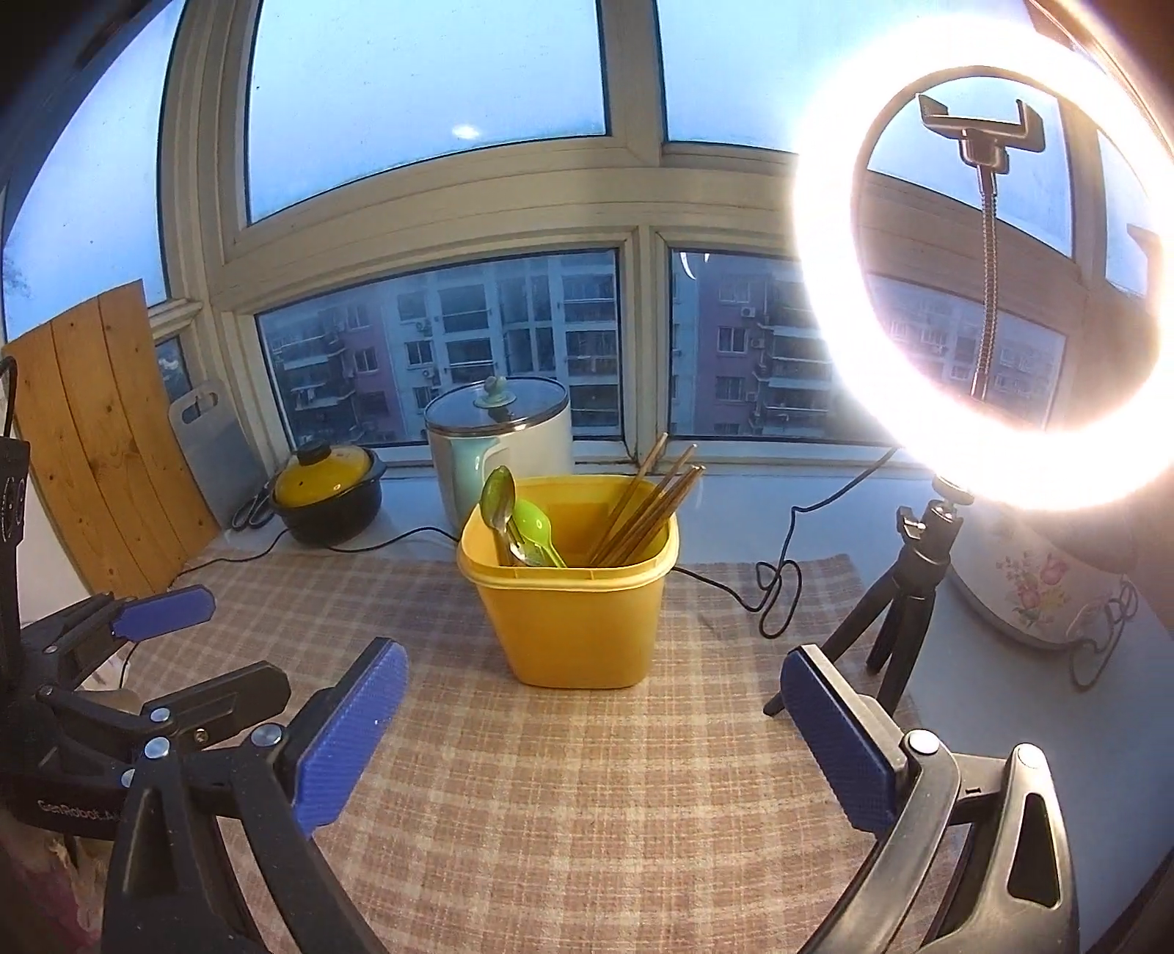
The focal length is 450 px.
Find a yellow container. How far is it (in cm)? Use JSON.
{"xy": [572, 627], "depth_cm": 29.3}
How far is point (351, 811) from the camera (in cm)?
25.0
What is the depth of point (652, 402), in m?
0.601
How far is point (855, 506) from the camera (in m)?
0.543
